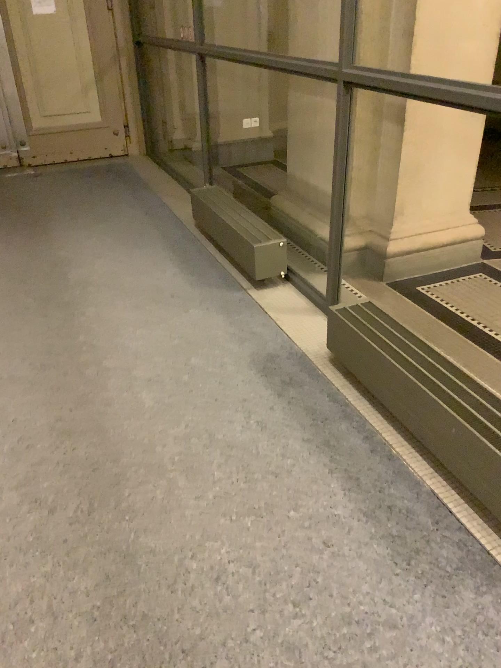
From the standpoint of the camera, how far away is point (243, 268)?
332cm

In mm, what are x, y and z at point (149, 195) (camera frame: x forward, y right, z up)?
(4773, -869, 1131)

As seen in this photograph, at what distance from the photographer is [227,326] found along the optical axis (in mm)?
2828

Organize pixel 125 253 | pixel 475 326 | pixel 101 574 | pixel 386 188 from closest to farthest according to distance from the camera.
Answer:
1. pixel 101 574
2. pixel 475 326
3. pixel 386 188
4. pixel 125 253

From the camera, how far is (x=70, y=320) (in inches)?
115

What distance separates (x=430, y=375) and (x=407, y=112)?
1.67m

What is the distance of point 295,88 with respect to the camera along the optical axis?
10.4 feet

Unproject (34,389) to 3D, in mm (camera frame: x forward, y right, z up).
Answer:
(2389, -931, -268)

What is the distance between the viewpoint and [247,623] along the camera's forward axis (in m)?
1.45

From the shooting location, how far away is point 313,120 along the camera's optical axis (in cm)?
322

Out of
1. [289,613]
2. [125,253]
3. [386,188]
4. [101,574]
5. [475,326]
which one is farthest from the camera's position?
[125,253]

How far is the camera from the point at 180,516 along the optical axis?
1.77m

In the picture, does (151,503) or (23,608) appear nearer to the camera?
(23,608)

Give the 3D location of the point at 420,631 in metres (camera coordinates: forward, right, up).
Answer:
(1.43, 0.44, -0.79)

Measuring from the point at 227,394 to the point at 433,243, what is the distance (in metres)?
1.74

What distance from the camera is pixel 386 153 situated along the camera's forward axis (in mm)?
3145

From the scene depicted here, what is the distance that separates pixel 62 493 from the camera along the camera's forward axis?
1.86 meters

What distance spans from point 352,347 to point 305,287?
78cm

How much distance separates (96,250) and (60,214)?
36.2 inches

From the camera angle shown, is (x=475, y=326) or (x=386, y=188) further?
(x=386, y=188)

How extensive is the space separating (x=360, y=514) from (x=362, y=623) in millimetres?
359

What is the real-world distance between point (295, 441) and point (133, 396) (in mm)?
723

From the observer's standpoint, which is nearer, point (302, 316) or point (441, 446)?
point (441, 446)
